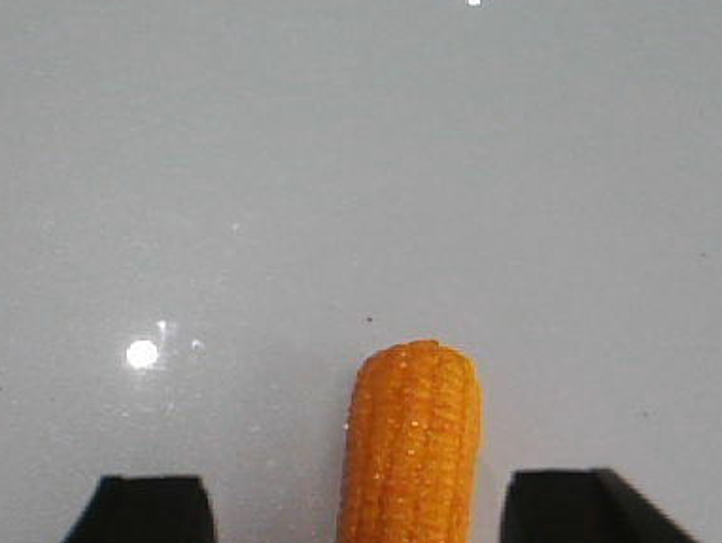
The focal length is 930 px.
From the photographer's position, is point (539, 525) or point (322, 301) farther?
point (322, 301)

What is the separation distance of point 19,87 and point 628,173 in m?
0.282

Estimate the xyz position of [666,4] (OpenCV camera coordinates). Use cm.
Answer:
(15.9, -13.9, 49.7)

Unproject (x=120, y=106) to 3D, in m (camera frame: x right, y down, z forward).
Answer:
(-0.111, -0.076, 0.430)

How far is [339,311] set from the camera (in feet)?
1.211

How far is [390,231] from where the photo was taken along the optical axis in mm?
395

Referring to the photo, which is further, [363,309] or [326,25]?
[326,25]

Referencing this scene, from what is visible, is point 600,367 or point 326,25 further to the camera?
point 326,25

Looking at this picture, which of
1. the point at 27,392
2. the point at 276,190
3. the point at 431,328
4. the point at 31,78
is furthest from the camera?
the point at 31,78

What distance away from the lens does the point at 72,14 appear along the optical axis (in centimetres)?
46.7

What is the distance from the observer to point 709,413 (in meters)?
0.351

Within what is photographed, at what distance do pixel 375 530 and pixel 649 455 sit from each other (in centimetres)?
12.0

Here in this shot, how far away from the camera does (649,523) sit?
9.7cm

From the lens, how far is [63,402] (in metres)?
0.338

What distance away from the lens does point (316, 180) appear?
410 millimetres

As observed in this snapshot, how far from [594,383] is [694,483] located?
49 mm

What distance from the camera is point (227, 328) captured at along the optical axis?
36.1cm

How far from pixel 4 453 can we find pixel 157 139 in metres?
0.159

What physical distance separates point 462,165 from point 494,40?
8.9cm

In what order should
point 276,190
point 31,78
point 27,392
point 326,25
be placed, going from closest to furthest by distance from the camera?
point 27,392, point 276,190, point 31,78, point 326,25

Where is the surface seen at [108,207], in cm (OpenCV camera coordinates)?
(-10.7, -2.7, 39.4)

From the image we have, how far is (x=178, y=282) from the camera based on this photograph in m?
0.373

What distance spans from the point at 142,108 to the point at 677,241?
245 mm
